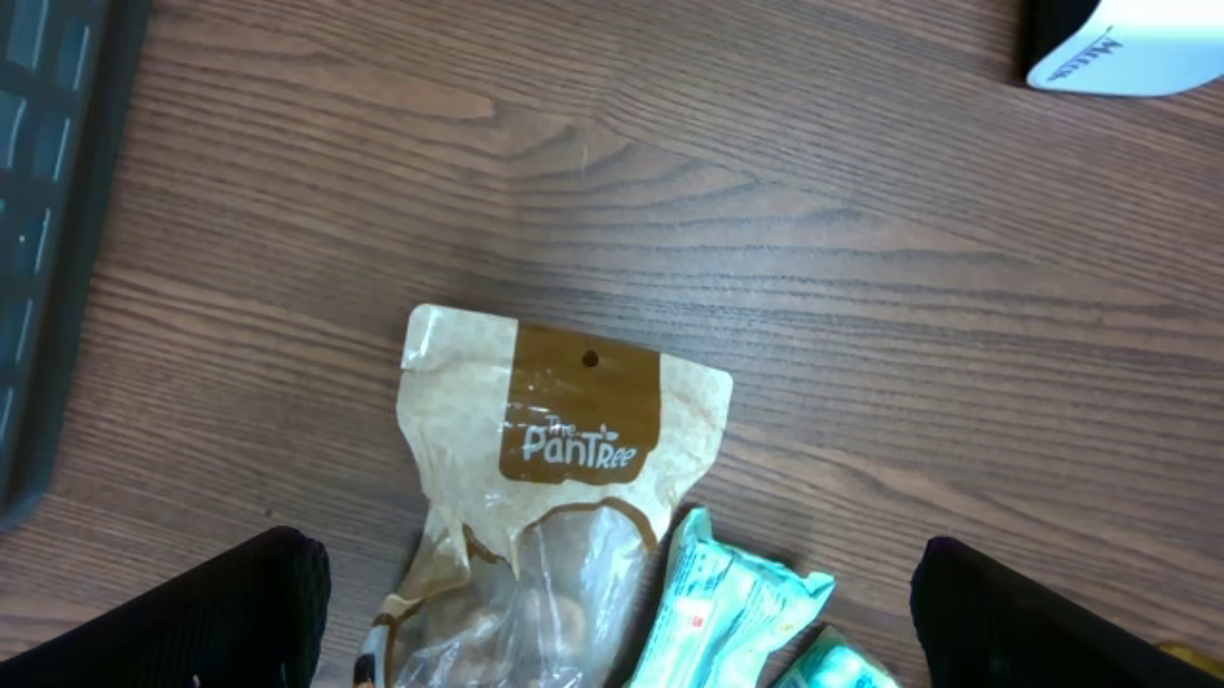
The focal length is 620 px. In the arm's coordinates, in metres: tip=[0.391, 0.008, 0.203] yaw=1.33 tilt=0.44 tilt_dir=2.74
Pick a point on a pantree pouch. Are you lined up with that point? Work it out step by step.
Pantree pouch: pixel (563, 423)
Spot straight below the gripper: (582, 421)
Gap right in the image ≈ -0.008 m
Gap up in the image ≈ -0.001 m
Image right, in the arm's axes = (cos(yaw), sin(yaw)) = (cos(1.33), sin(1.33)) = (0.238, 0.971)
Image up, in the arm's axes = (-sin(yaw), cos(yaw)) = (-0.971, 0.238)
Move = gap right × image right + gap up × image up = -0.008 × (0.238, 0.971) + (-0.001) × (-0.971, 0.238) = (-0.001, -0.008) m
Target = tip + move = (0.391, 0.008) + (-0.001, -0.008) = (0.390, 0.000) m
Distance to move = √((-0.001)² + (-0.008)²) = 0.008 m
Lined up (within 0.02 m)? 0.008 < 0.02, so yes
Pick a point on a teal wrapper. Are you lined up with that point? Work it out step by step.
Teal wrapper: pixel (823, 660)
Spot straight below the gripper: (582, 421)
Gap right in the image ≈ 0.117 m
Gap up in the image ≈ -0.119 m
Image right, in the arm's axes = (cos(yaw), sin(yaw)) = (cos(1.33), sin(1.33)) = (0.238, 0.971)
Image up, in the arm's axes = (-sin(yaw), cos(yaw)) = (-0.971, 0.238)
Move = gap right × image right + gap up × image up = 0.117 × (0.238, 0.971) + (-0.119) × (-0.971, 0.238) = (0.143, 0.085) m
Target = tip + move = (0.391, 0.008) + (0.143, 0.085) = (0.534, 0.093) m
Distance to move = √(0.143² + 0.085²) = 0.166 m
Lined up (within 0.02 m)? 0.166 ≥ 0.02, so no
